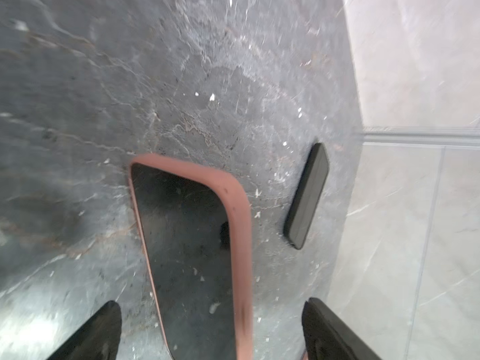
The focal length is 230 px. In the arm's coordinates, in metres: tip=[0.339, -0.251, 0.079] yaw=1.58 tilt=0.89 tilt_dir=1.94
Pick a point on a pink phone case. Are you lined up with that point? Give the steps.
Pink phone case: at (240, 240)
Where the gripper would land if lowered vertically: (125, 261)
Gap right in the image: about 0.003 m
Gap up in the image: about 0.034 m
Image right, in the arm's axes = (cos(yaw), sin(yaw)) = (cos(1.58), sin(1.58)) = (-0.009, 1.000)
Image up, in the arm's axes = (-sin(yaw), cos(yaw)) = (-1.000, -0.009)
Move = gap right * image right + gap up * image up = 0.003 * (-0.009, 1.000) + 0.034 * (-1.000, -0.009) = (-0.034, 0.003) m
Goal = tip + move = (0.339, -0.251) + (-0.034, 0.003) = (0.305, -0.248) m
Distance to move = sqrt((-0.034)^2 + 0.003^2) = 0.034 m
Lined up (within 0.02 m)? 0.034 >= 0.02, so no
